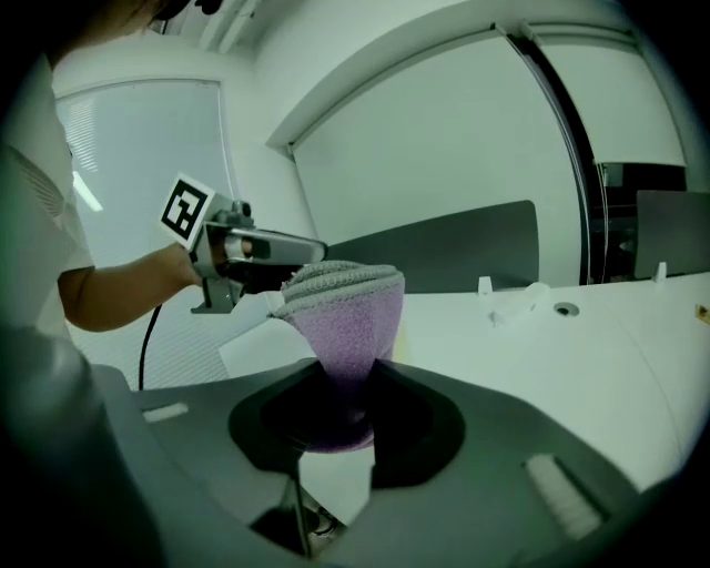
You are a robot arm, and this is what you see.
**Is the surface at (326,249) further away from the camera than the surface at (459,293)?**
No

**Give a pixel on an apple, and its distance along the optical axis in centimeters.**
I can't answer that: there isn't an apple in the photo.

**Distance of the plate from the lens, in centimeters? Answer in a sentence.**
I'd need a view that shows the plate, and this one doesn't.

